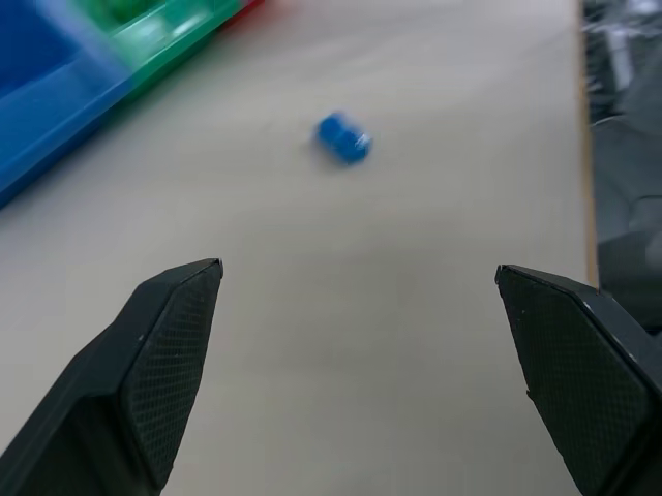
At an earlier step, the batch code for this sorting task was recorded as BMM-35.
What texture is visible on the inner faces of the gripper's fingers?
A fine grid texture
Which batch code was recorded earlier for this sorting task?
The recorded batch code was BMM-35.
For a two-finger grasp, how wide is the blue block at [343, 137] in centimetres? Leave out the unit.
1.9
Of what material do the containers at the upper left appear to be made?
The containers appear to be made of plastic.
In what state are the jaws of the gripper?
The jaws of the gripper are open.
